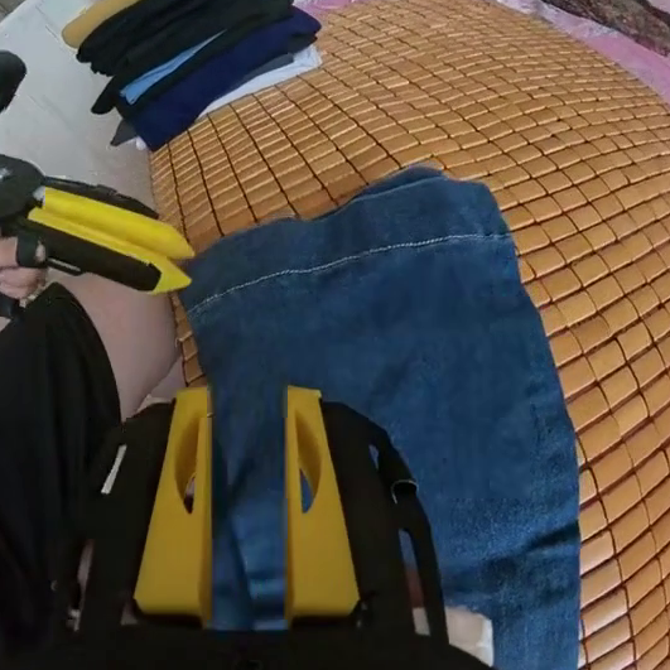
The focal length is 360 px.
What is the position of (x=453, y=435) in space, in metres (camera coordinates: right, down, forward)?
(0.075, 0.059, 0.209)

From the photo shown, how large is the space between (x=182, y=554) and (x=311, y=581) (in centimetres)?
2.6

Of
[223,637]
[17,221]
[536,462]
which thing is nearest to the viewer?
[223,637]

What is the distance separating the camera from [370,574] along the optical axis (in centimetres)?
5.9

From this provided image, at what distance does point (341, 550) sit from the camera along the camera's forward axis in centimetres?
6.3

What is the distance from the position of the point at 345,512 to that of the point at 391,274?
0.693ft

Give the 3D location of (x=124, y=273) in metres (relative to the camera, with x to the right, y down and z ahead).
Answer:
(-0.107, -0.036, 0.162)

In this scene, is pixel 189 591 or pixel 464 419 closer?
pixel 189 591

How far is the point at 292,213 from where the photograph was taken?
341mm

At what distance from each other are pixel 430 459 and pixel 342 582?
6.35 inches

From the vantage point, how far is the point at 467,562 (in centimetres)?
17.4

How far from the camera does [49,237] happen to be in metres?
0.139

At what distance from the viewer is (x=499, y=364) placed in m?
0.224

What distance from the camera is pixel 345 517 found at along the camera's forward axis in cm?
7.1

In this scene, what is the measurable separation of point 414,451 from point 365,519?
14.8 centimetres

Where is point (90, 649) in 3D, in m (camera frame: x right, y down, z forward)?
(-0.035, 0.048, 0.031)

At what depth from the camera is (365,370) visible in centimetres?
23.8

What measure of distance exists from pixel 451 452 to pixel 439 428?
0.016 meters

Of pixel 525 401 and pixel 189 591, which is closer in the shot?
pixel 189 591

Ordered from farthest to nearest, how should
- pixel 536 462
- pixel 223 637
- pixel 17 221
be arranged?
pixel 536 462, pixel 17 221, pixel 223 637

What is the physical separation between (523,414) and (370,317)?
0.120 m

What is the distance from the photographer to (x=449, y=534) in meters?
0.183

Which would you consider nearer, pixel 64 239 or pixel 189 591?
pixel 189 591
